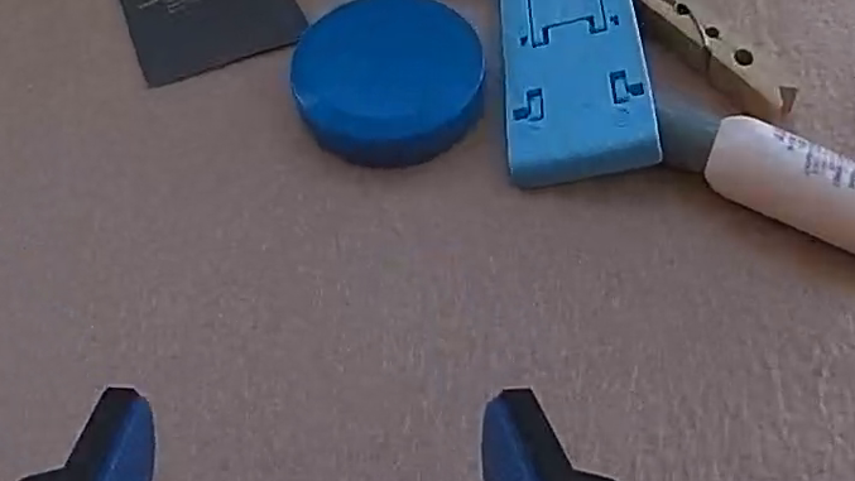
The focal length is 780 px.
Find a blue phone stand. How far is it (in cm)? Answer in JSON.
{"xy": [577, 62], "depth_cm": 18.4}
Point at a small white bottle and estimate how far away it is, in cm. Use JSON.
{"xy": [811, 184], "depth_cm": 15.0}
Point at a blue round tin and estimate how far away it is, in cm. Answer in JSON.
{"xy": [390, 77], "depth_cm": 19.2}
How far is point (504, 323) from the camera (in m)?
0.166
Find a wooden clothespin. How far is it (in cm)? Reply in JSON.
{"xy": [716, 52], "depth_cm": 17.8}
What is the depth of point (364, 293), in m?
0.176
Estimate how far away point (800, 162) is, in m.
0.151
